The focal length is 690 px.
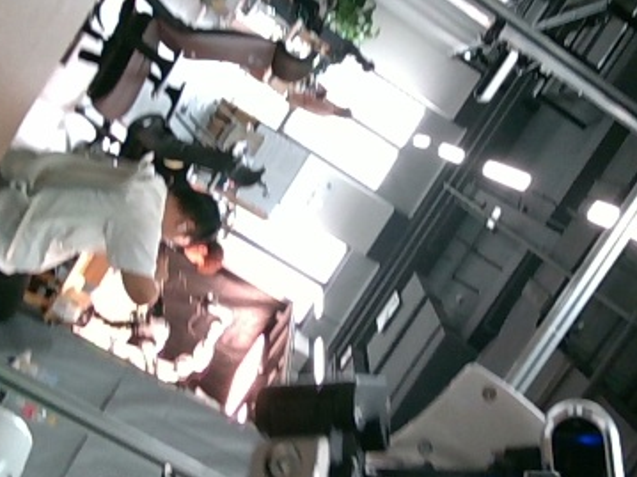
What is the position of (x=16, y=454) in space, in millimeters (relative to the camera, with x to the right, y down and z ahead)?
(-345, 249, 818)

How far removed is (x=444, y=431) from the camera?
34.3 cm

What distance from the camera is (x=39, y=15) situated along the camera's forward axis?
1214 millimetres

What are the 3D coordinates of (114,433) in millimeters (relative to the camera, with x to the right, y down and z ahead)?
(-410, 395, 1429)

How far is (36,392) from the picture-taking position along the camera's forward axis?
1.40 metres

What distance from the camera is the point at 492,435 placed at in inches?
12.89

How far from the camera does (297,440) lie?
23.3 cm

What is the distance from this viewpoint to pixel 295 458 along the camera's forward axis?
22.6cm

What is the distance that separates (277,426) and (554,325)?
1.38 metres

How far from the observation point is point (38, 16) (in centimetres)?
121.2

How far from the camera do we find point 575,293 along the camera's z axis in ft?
4.97

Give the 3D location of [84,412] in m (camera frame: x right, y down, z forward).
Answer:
(-0.468, 0.350, 1.425)

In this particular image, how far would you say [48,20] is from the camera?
49.96 inches
